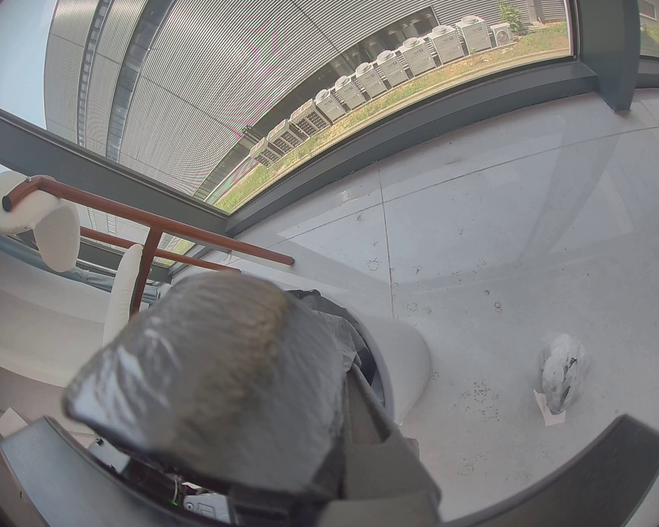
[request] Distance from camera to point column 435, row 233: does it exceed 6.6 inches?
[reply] Yes.
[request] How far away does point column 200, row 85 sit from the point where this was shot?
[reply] It's about 14.4 inches away.
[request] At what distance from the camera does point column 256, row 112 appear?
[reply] Roughly 18.3 inches.
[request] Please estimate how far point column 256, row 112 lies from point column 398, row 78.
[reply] That's roughly 14.7 inches.
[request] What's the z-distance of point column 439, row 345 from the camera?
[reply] Somewhere near 13.1 inches.
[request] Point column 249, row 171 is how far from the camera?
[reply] 27.0 inches from the camera.
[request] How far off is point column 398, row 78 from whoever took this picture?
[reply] Roughly 14.4 inches.
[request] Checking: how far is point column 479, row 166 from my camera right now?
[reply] 13.9 inches, roughly.
